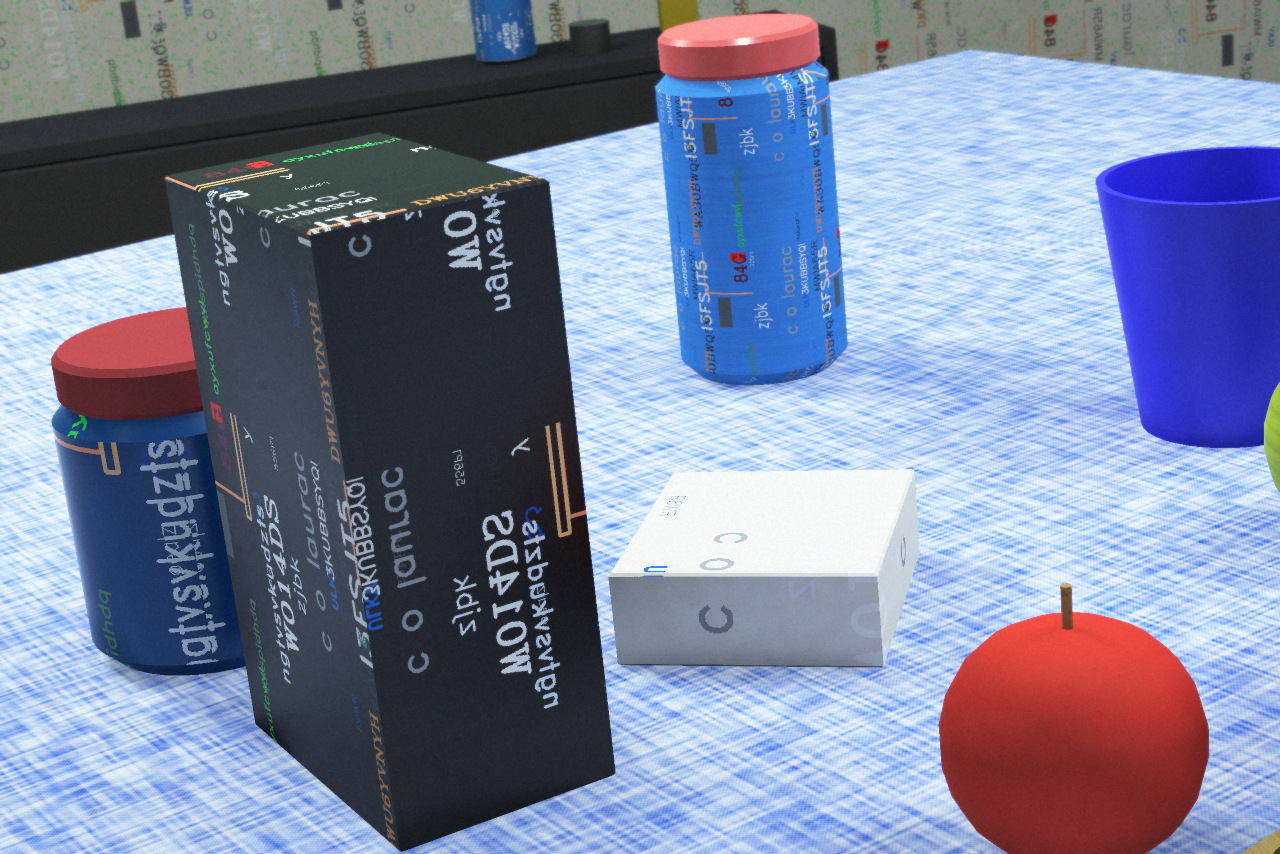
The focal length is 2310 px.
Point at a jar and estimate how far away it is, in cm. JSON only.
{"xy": [751, 198], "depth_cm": 85.3}
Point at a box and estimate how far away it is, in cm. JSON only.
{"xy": [768, 570], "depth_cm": 63.0}
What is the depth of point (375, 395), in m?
0.525
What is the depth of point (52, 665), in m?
0.689
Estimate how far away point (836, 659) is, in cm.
63.2
